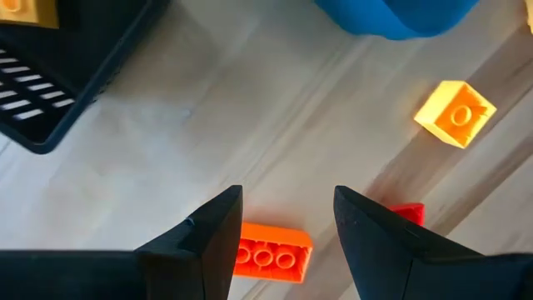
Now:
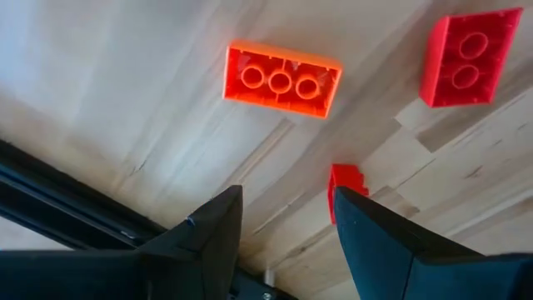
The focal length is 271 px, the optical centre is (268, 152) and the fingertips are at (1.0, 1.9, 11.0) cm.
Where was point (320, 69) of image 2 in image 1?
[295, 247]
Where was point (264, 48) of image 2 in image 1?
[249, 232]
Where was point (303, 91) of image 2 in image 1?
[282, 262]
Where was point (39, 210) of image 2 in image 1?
out of view
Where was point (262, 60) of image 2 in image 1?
[249, 242]
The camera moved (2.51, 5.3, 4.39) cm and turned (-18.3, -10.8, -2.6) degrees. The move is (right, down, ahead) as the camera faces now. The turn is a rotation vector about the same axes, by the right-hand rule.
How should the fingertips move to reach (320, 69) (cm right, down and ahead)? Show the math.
Same point in image 1: (295, 247)
Lens distortion: small
Corrected for the turn = (295, 247) rotated by (18.3, 10.8, 2.6) degrees = (343, 160)
Shift in y = 160 - 69 = 91 px
Pixels from centre = 160 - 152 = 8 px
Depth = (focal length · move down - pixels from centre · move ahead) / shift = (271 · 5.3 - 8 · 4.39) / 91 = (1436.3 - 35.12) / 91 = 1401.18 / 91 = 15.4 cm
Right of the camera = (x - centre x) · depth / focal length = (320 - 268) · 15.4 / 271 = 3.0 cm
Down from the camera = (y - centre y) · depth / focal length = (69 - 152) · 15.4 / 271 = -4.7 cm
From the fingertips = (right, down, depth) - fingertips = (3.0, -4.7, 15.4) - (1.0, 1.9, 11.0) = (2.0, -6.6, 4.4) cm
Between the fingers? no
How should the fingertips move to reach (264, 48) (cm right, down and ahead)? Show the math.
Same point in image 1: (249, 232)
Lens distortion: small
Corrected for the turn = (249, 232) rotated by (18.3, 10.8, 2.6) degrees = (299, 143)
Shift in y = 143 - 48 = 95 px
Pixels from centre = 143 - 152 = -9 px
Depth = (focal length · move down - pixels from centre · move ahead) / shift = (271 · 5.3 - (-9) · 4.39) / 95 = (1436.3 - (-39.51)) / 95 = 1475.81 / 95 = 15.5 cm
Right of the camera = (x - centre x) · depth / focal length = (264 - 268) · 15.5 / 271 = -0.2 cm
Down from the camera = (y - centre y) · depth / focal length = (48 - 152) · 15.5 / 271 = -5.9 cm
From the fingertips = (right, down, depth) - fingertips = (-0.2, -5.9, 15.5) - (1.0, 1.9, 11.0) = (-1.2, -7.8, 4.5) cm
Between the fingers? no
